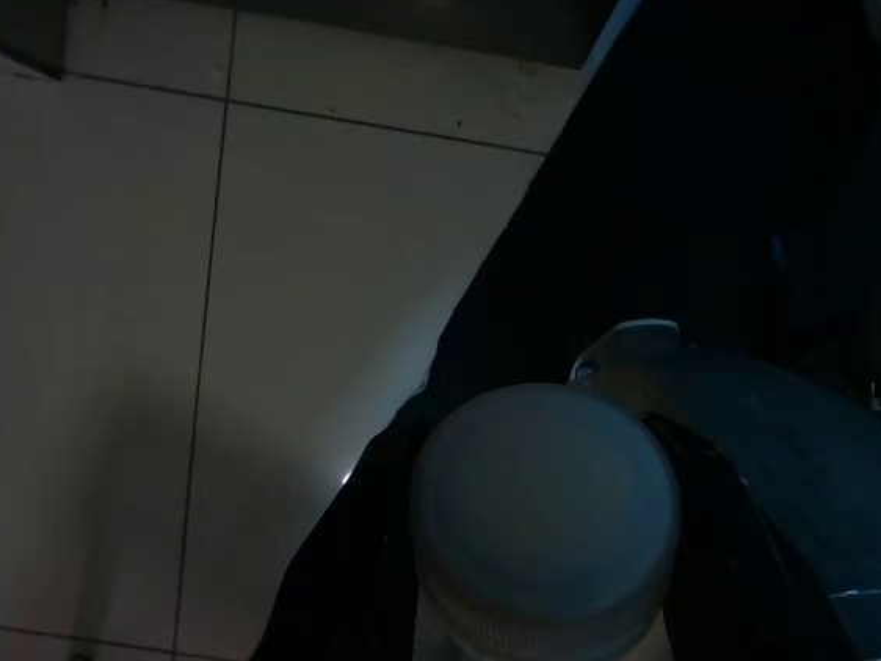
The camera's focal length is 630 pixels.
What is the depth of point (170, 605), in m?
0.732
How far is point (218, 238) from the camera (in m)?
0.620
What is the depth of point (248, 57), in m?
0.582
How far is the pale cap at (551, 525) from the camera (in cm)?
8.1
